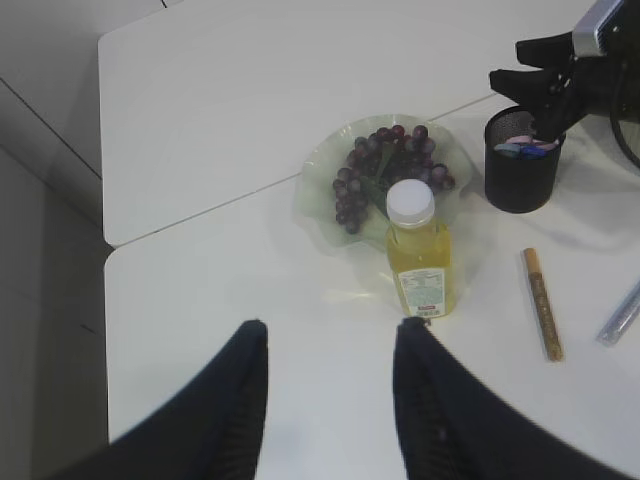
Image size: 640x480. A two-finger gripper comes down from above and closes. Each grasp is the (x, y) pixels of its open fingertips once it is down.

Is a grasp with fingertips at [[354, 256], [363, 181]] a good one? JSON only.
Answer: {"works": false, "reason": "misses"}

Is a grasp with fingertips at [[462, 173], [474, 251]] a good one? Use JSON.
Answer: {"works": false, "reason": "misses"}

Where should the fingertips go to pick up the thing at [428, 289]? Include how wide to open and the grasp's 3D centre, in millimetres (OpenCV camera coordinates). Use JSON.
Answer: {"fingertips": [[381, 232], [447, 213]], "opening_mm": 59, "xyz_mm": [83, -1, 435]}

